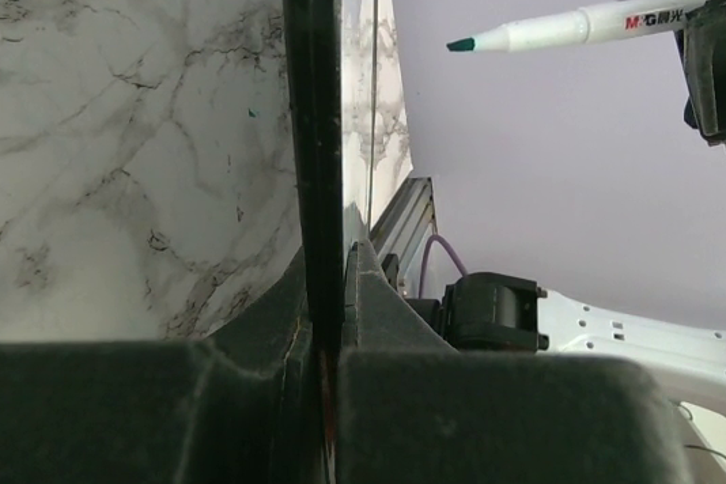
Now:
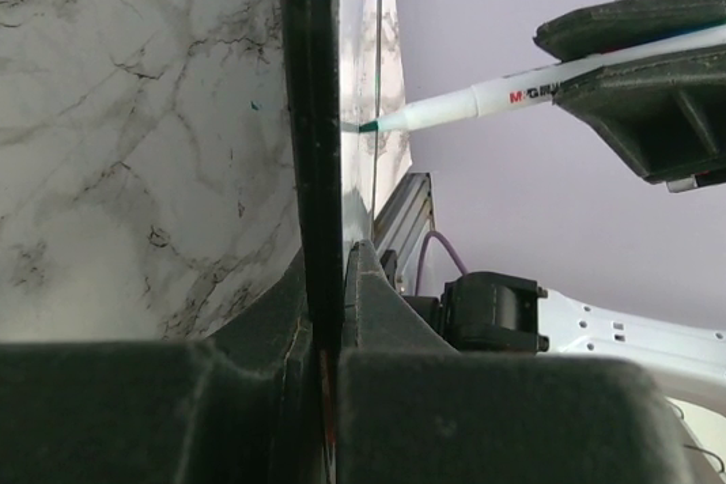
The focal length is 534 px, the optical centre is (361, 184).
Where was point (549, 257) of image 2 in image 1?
[552, 259]
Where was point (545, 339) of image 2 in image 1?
[545, 337]
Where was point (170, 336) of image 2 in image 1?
[171, 337]
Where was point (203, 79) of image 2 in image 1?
[200, 88]
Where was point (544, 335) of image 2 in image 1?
[544, 333]
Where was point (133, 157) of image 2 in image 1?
[133, 163]
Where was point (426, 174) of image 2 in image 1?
[427, 179]
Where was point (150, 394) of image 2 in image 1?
on the gripper
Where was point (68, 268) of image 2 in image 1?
[71, 271]
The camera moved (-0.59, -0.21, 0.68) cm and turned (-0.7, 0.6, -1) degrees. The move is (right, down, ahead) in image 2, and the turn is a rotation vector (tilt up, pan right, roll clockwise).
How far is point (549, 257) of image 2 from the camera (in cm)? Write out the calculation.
Same point in image 1: (552, 259)
Lens distortion: small
Corrected for the turn = (552, 259) rotated by (0.7, -0.6, 1) degrees = (544, 255)
Parallax in x = 544 - 549 = -5 px, too small to triangulate
Estimated depth ≈ 74.9 cm
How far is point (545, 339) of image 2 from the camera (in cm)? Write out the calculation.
Same point in image 1: (545, 337)
Lens distortion: small
Corrected for the turn = (545, 337) rotated by (0.7, -0.6, 1) degrees = (536, 333)
Parallax in x = 536 - 545 = -9 px, too small to triangulate
Estimated depth ≈ 41.6 cm
